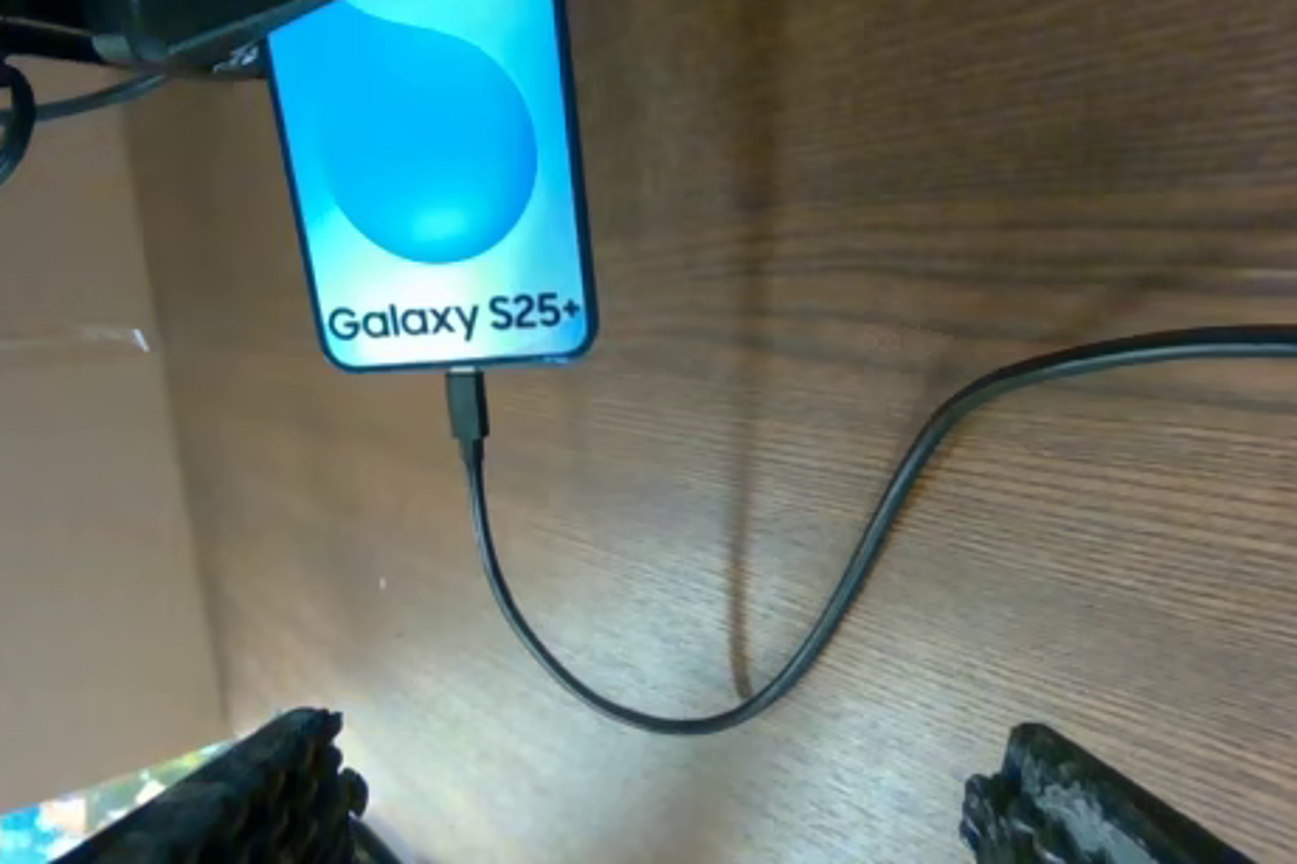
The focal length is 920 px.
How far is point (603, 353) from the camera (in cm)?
29.7
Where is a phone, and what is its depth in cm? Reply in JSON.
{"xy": [417, 68], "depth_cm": 22.0}
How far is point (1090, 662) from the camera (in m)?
0.185
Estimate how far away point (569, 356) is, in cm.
24.0
